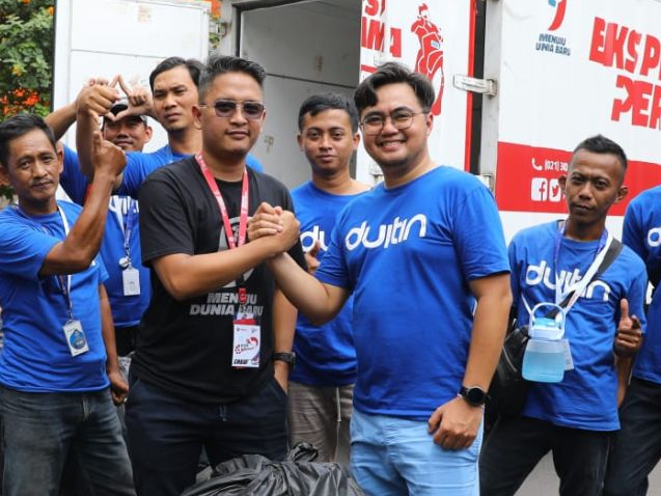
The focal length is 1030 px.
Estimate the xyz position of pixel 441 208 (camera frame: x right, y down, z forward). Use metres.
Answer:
(0.30, -0.11, 2.82)

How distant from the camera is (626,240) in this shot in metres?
3.98

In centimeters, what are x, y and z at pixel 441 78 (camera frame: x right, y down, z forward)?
(58, -89, 551)

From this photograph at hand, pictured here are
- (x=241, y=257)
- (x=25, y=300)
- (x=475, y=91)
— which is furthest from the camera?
(x=475, y=91)

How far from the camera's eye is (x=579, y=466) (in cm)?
359

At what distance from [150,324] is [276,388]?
45 cm

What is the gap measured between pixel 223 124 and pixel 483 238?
0.84 metres

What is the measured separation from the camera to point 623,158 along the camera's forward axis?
3.75m

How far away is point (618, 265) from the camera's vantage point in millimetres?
3651

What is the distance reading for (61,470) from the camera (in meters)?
3.44

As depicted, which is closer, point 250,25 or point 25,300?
point 25,300

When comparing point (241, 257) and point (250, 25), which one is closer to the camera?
point (241, 257)

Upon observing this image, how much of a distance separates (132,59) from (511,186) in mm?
2363

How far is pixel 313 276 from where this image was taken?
3138 millimetres

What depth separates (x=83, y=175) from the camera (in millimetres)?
3799

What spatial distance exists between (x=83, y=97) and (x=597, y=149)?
1.78 meters

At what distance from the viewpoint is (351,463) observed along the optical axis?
9.92 ft

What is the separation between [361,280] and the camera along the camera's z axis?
2.97 m

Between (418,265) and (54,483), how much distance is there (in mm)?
1490

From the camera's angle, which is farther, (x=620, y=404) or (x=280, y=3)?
(x=280, y=3)

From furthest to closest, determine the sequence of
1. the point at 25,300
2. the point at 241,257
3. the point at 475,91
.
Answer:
the point at 475,91 → the point at 25,300 → the point at 241,257

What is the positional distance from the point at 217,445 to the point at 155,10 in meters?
3.77

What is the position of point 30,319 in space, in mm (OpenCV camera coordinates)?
(-994, 234, 3331)
